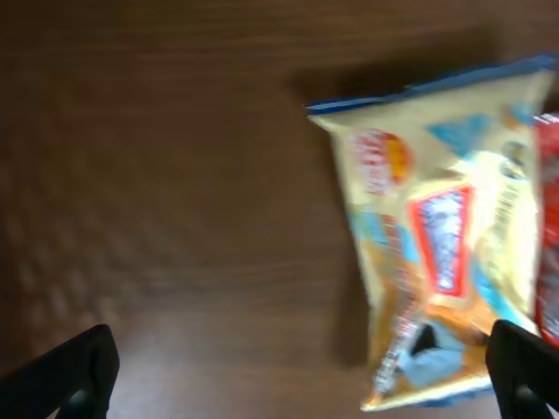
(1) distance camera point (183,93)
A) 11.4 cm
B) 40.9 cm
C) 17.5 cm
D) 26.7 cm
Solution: D) 26.7 cm
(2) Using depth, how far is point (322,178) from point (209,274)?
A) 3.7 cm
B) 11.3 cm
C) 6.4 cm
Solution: B) 11.3 cm
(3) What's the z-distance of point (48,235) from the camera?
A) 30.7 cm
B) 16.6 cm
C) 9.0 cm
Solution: A) 30.7 cm
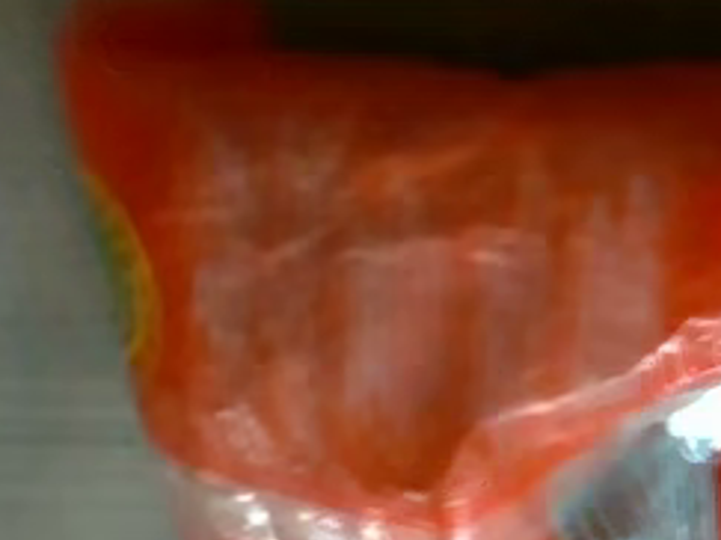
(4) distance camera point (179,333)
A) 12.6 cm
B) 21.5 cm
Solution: A) 12.6 cm
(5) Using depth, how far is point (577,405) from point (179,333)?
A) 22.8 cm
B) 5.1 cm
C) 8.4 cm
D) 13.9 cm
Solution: B) 5.1 cm
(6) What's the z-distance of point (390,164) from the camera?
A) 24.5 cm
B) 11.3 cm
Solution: B) 11.3 cm
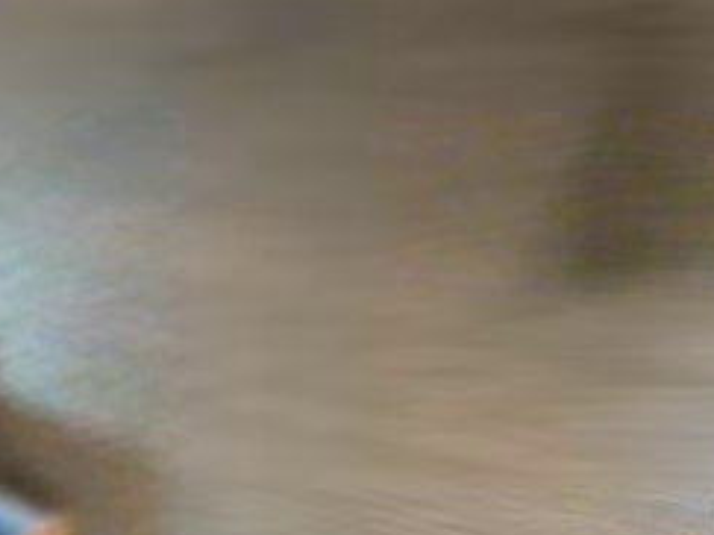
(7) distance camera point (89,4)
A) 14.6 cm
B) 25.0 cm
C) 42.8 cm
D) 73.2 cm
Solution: A) 14.6 cm
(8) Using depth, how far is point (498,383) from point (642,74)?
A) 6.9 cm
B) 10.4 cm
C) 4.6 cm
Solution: C) 4.6 cm
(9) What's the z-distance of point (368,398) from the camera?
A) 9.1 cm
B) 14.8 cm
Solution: B) 14.8 cm
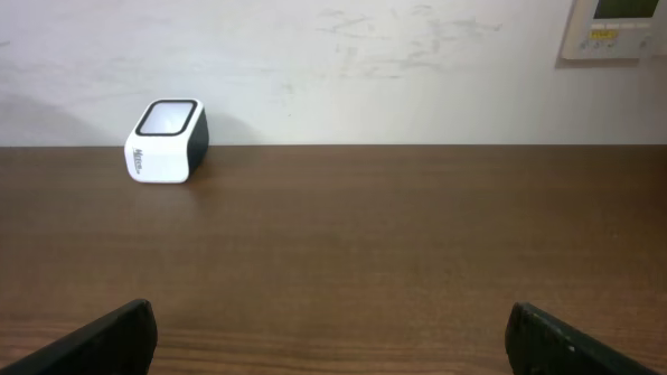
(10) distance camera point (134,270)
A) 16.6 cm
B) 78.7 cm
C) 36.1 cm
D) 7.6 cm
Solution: C) 36.1 cm
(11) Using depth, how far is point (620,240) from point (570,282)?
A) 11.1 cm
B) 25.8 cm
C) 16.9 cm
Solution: A) 11.1 cm
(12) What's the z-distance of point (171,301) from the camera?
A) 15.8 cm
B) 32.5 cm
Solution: B) 32.5 cm
